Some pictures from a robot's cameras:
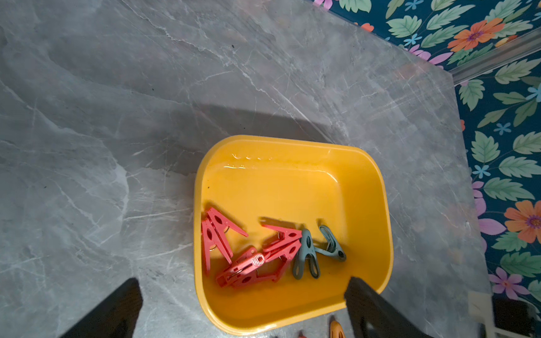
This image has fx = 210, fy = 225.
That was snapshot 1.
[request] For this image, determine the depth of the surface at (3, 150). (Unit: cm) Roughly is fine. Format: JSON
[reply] {"result_cm": 16}
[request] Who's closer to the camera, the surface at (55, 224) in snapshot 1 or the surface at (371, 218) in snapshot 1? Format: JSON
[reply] {"result": "surface at (55, 224) in snapshot 1"}
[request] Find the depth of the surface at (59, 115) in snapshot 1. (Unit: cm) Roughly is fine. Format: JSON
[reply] {"result_cm": 18}
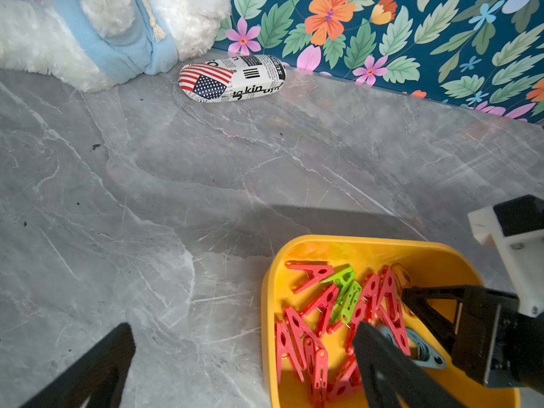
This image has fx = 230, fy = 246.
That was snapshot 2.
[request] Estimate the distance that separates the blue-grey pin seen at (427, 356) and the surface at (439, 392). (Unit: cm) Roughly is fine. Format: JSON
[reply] {"result_cm": 25}
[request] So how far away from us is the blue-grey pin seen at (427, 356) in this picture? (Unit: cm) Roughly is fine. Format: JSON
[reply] {"result_cm": 26}
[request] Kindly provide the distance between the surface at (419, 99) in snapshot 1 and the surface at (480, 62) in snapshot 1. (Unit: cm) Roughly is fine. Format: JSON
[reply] {"result_cm": 25}
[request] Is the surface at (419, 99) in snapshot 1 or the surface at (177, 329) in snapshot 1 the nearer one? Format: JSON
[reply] {"result": "surface at (177, 329) in snapshot 1"}
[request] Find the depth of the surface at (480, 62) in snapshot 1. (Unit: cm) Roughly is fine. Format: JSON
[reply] {"result_cm": 61}
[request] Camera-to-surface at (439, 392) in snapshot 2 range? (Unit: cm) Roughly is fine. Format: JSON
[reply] {"result_cm": 6}
